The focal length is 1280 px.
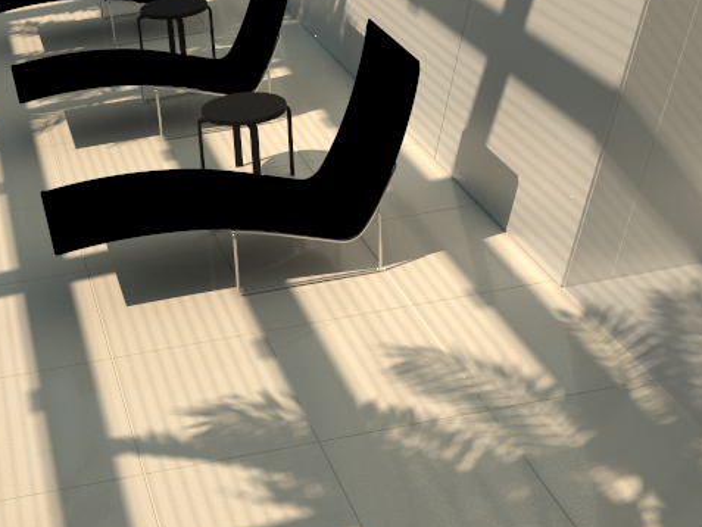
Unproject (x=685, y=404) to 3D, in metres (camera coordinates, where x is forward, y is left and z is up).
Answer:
(6.09, -1.52, -0.66)

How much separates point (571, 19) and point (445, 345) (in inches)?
75.2

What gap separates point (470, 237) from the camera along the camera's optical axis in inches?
308

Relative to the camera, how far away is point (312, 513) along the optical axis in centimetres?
540

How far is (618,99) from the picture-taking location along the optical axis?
22.4ft

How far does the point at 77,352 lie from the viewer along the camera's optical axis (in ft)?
22.2

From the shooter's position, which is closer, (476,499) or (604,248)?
(476,499)

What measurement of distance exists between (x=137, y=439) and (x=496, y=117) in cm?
328

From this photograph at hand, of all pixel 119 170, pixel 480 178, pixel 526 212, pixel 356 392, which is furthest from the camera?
pixel 119 170

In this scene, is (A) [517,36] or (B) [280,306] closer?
(B) [280,306]

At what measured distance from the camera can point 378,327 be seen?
6.88 m

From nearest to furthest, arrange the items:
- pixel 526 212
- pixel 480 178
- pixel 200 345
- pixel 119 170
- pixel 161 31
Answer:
pixel 200 345, pixel 526 212, pixel 480 178, pixel 119 170, pixel 161 31

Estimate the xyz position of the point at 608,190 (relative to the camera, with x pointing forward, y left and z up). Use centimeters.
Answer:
(703, -131, 35)

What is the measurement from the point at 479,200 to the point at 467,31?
1.11m

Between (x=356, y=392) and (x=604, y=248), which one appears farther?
(x=604, y=248)

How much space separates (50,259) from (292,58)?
3.96 meters

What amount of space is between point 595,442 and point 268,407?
60.0 inches

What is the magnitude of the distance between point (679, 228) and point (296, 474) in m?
2.75

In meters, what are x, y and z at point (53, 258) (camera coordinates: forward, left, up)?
(7.85, 1.82, 0.04)

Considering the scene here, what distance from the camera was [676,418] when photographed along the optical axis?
5982mm

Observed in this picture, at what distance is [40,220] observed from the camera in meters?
8.40

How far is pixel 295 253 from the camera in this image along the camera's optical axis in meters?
7.75

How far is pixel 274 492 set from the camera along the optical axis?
5.54 metres
